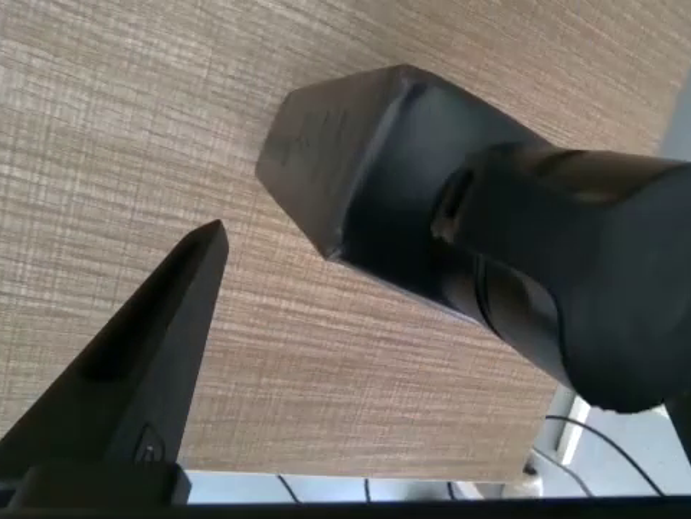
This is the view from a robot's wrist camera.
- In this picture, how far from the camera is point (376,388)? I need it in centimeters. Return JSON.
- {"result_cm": 20.7}
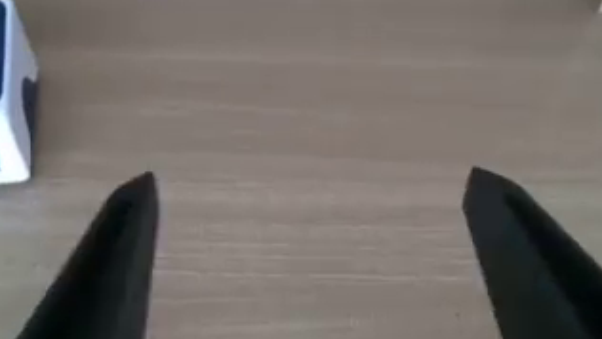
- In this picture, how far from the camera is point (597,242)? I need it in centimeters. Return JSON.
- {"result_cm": 43.0}
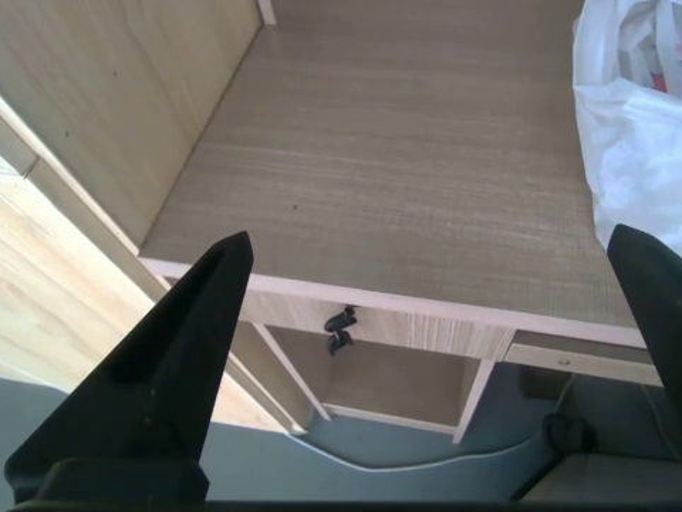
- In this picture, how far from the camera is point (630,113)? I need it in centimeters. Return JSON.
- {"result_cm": 29.1}
